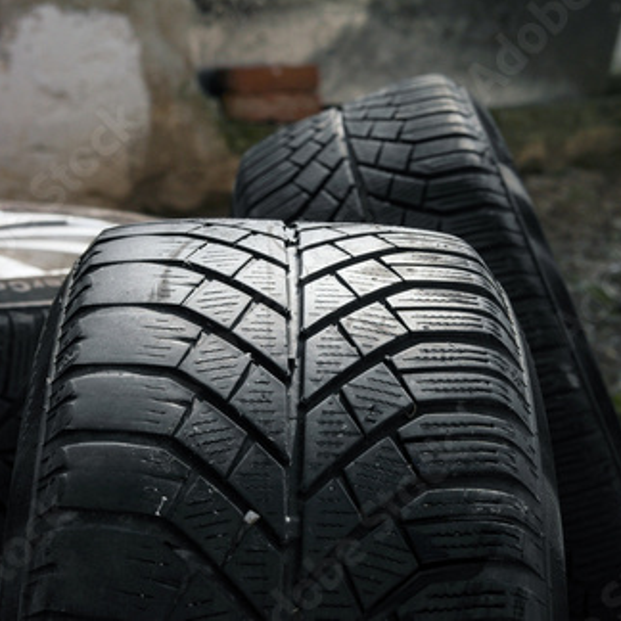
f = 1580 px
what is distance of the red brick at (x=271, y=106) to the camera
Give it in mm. 3878
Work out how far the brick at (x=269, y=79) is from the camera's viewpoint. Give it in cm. 387.5
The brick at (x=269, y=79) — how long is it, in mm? 240
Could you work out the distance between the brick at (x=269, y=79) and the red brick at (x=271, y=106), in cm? 6.6
